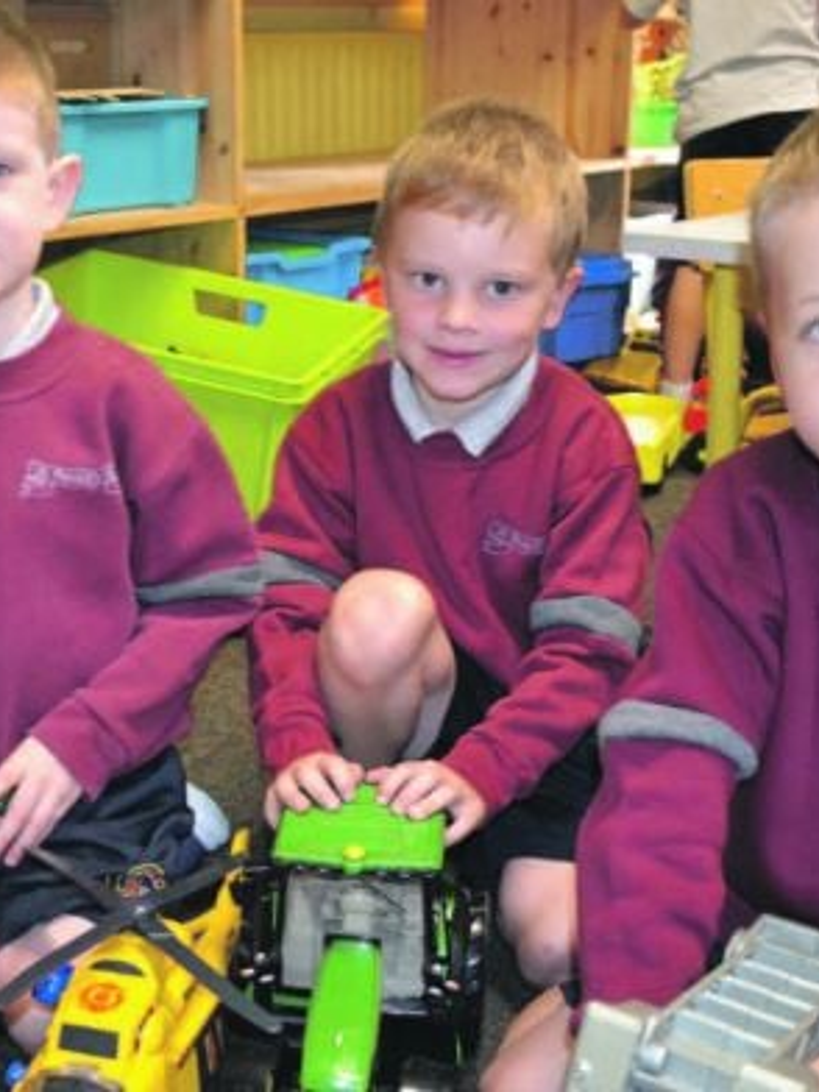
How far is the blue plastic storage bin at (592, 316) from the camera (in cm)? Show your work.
Opposite edges: (622, 256), (567, 364)
True span ≈ 24.5 cm
Span in pixels = √((622 - 567)² + (364 - 256)²) = 121 px
Focal length ≈ 1530 px
Depth = focal length · true span / span in pixels = 1530 · 24.5 / 121 = 309.8 cm
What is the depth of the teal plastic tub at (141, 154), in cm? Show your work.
Opposite edges: (61, 147), (200, 147)
True span ≈ 21.2 cm
Span in pixels = 200 - 61 = 139 px
Depth = focal length · true span / span in pixels = 1530 · 21.2 / 139 = 233.4 cm
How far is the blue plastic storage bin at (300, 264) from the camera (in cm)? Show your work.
Opposite edges: (248, 248), (366, 271)
True span ≈ 21.1 cm
Span in pixels = √((366 - 248)² + (271 - 248)²) = 120 px
Depth = focal length · true span / span in pixels = 1530 · 21.1 / 120 = 269.0 cm
